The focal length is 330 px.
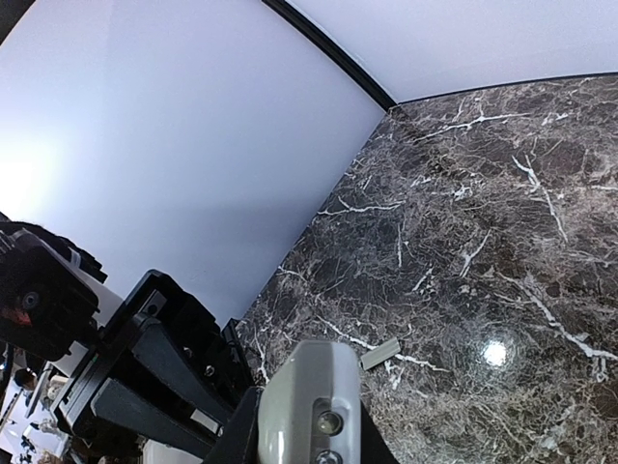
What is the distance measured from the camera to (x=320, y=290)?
1.956ft

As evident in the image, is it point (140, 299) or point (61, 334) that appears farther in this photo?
point (140, 299)

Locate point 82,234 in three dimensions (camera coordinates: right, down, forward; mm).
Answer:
(-509, 4, 662)

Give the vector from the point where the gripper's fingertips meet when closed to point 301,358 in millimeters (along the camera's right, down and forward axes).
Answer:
(0, -26, -28)

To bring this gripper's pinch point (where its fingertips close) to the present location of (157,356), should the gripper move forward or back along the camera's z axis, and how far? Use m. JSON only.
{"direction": "forward", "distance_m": 0.035}

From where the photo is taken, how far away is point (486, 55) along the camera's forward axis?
18.93 inches

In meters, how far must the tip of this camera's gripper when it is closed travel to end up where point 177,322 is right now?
0.10

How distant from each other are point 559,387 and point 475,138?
15.84 inches

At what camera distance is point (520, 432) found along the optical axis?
20.5 centimetres

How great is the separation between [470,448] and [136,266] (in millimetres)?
739

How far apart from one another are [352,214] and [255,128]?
0.32m

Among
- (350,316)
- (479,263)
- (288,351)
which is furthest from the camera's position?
(288,351)

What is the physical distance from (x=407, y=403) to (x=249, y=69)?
0.75 m

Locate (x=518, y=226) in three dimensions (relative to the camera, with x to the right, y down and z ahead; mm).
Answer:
(257, -7, 332)

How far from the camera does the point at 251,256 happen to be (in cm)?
80.6

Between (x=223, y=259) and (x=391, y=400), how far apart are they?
548mm

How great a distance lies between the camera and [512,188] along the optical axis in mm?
366

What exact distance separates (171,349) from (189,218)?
2.130ft

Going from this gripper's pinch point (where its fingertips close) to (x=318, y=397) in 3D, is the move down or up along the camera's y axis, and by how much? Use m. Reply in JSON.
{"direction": "up", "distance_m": 0.020}

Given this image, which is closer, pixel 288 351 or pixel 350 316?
pixel 350 316

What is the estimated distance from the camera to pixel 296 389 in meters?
0.06

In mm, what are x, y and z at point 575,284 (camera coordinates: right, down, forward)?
(264, 50, 239)

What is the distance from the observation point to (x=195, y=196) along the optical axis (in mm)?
740

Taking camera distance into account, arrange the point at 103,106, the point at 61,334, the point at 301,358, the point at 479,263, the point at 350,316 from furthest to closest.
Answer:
the point at 103,106, the point at 350,316, the point at 479,263, the point at 61,334, the point at 301,358

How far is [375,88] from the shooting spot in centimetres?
82.1

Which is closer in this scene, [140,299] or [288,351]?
[140,299]

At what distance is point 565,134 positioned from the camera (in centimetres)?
32.5
